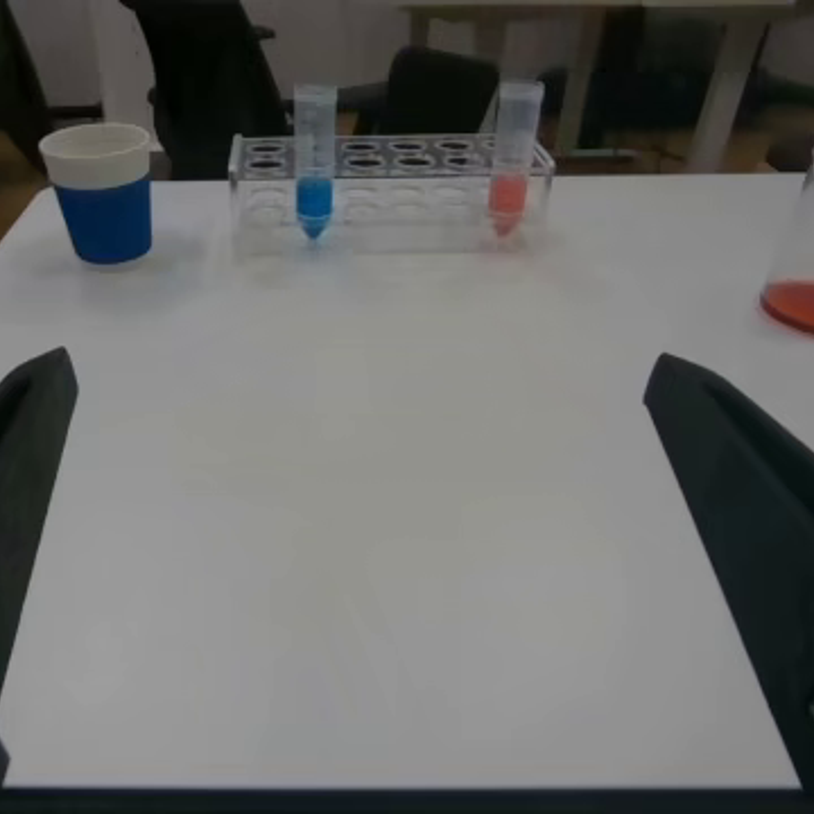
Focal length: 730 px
**Question:** Guess the length of the cup at pixel (x=114, y=215). Answer in cm. Round it. Tell me briefly.
**Answer:** It's about 10 centimetres long.

**Question:** Please tell me the depth of the cup at pixel (x=114, y=215) as seen from the camera. Answer in cm. Round it. Tell me briefly.
**Answer:** 52 centimetres.

**Question:** the cup at pixel (x=114, y=215) how wide
Answer in cm. Round it. Tell me briefly.
**Answer:** I'd say 6 centimetres.

